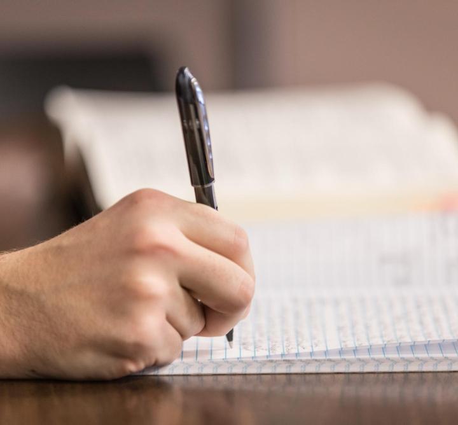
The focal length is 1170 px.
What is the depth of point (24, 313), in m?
0.557
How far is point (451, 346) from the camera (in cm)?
56.9
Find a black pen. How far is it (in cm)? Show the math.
Pixel: (196, 141)
Edge pixels: (184, 67), (230, 345)
Apparent size = sqrt((230 - 184)**2 + (345 - 67)**2) = 282 px
Physical size ~ 13.6 cm
Distance = focal length * physical size / apparent size = 1170 * 13.6 / 282 = 56.4 cm
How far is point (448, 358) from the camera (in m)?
0.557
